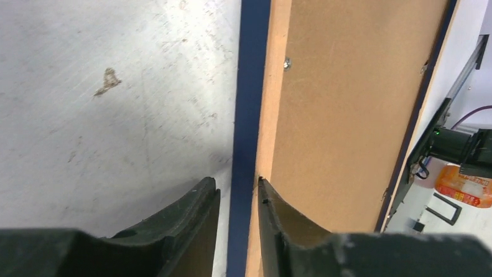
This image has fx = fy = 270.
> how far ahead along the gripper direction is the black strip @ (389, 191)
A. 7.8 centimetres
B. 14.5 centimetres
B
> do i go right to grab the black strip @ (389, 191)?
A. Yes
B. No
A
